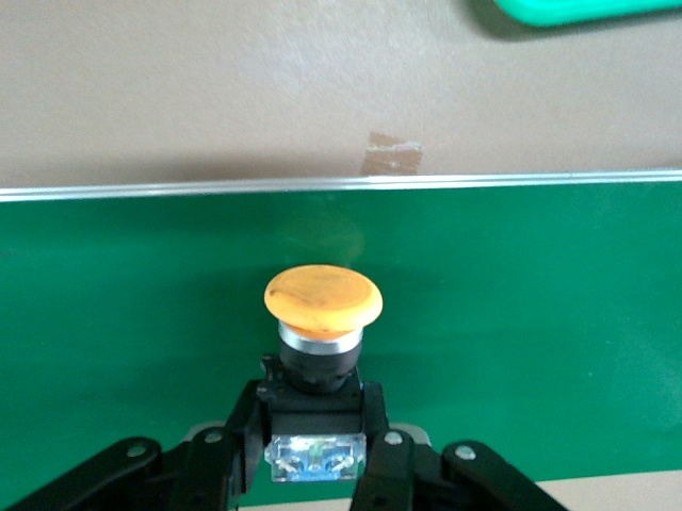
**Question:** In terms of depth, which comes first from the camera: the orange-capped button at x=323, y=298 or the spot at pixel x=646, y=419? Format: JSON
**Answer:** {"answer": "orange-capped button at x=323, y=298"}

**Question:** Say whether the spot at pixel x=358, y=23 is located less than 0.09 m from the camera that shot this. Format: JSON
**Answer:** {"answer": false}

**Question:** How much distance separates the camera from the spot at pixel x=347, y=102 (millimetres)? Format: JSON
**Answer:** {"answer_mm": 204}

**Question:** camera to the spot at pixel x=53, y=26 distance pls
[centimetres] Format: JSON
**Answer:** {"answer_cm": 18}

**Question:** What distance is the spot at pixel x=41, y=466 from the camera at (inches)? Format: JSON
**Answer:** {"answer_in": 7}

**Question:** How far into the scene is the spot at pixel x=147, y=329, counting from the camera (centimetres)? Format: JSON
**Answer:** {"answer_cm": 16}

